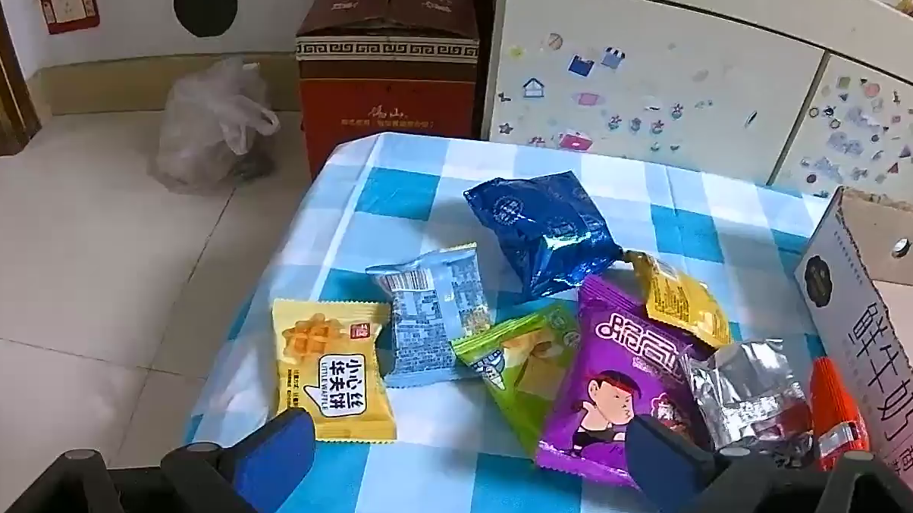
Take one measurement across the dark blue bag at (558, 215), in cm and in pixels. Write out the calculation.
Physical size ≈ 6.7 cm
Edges: (502, 250), (590, 197)
Apparent size = √((590 − 502)² + (250 − 197)²) = 103 px
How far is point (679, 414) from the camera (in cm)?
25.3
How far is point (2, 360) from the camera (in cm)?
56.7
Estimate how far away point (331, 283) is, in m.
0.345
